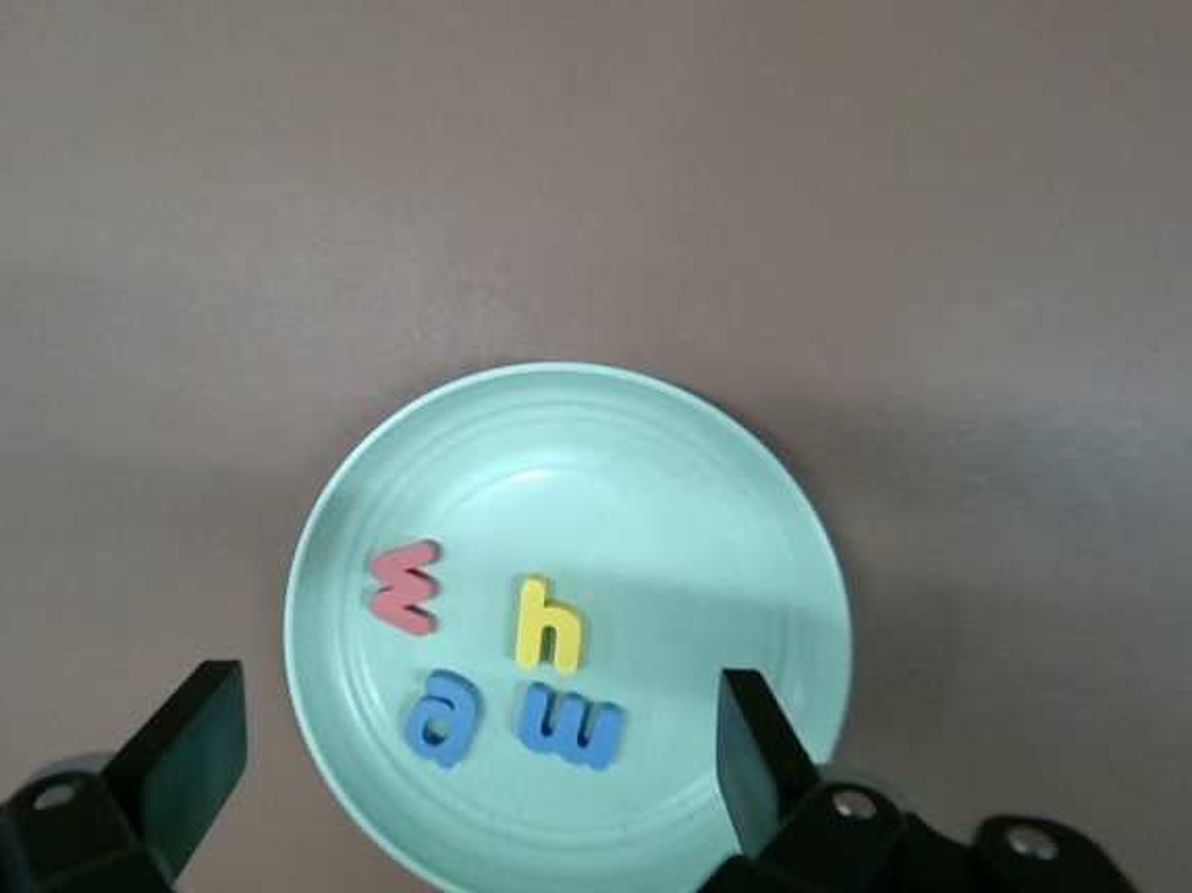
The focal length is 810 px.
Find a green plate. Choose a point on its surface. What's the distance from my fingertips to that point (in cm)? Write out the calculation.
Where the fingertips would meet: pixel (483, 707), depth ~ 16.4 cm
Green plate: pixel (594, 478), depth ~ 29.9 cm
Forward = object depth - fingertip depth = 29.9 - 16.4 = 13.5 cm
Right of the fingertips ~ 3.3 cm
Down from the fingertips ~ -3.4 cm
Straight-line distance = sqrt(forward**2 + right**2 + down**2) = sqrt(13.5**2 + 3.3**2 + (-3.4)**2) = 14.3 cm
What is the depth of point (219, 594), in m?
0.323
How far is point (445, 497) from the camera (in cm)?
30.5
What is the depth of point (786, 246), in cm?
29.4
